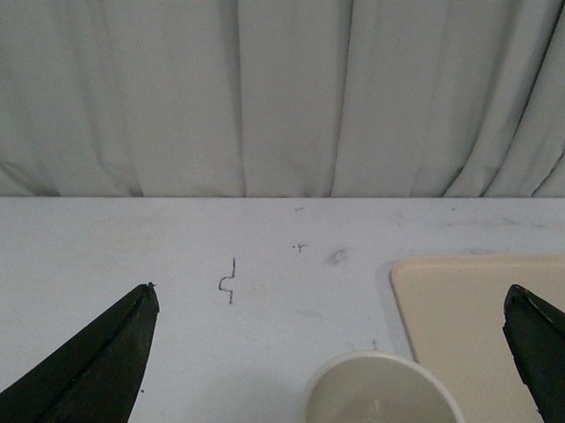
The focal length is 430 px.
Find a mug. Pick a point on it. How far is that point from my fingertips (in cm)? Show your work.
Where the fingertips would meet: pixel (320, 280), depth ≈ 10.2 cm
Mug: pixel (383, 399), depth ≈ 30.4 cm
Ahead = object depth - fingertip depth = 30.4 - 10.2 = 20.2 cm
Right of the fingertips ≈ 6.2 cm
Down from the fingertips ≈ 12.8 cm
Straight-line distance = √(ahead² + right² + down²) = √(20.2² + 6.2² + 12.8²) = 24.7 cm
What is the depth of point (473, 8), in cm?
44.9
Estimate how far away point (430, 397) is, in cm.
27.7
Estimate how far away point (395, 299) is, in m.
0.44
